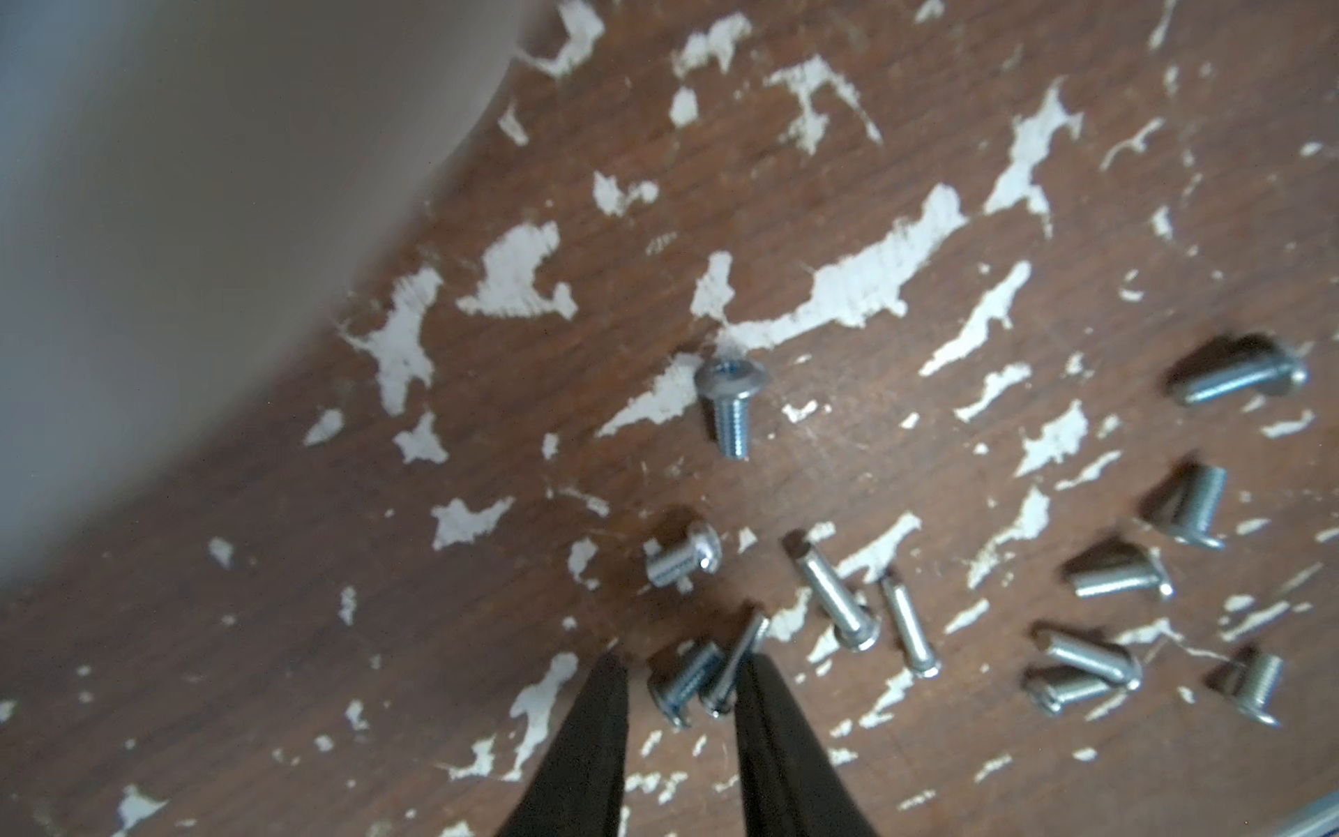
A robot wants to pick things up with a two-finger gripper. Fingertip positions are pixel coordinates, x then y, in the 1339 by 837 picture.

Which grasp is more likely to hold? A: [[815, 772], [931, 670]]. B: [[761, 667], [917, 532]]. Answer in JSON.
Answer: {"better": "B", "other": "misses"}

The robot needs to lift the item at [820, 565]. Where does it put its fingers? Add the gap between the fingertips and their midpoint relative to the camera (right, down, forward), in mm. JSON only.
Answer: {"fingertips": [[769, 657], [905, 540]], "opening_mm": 36, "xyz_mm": [32, 36, 95]}

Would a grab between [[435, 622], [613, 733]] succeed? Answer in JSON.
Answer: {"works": false, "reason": "misses"}

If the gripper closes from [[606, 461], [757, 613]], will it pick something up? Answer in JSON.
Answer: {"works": true}

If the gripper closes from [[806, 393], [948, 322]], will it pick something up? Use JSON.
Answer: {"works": false, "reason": "misses"}

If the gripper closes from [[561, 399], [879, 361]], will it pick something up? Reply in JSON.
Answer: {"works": true}

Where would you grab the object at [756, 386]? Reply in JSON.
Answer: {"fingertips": [[583, 396], [858, 373]]}

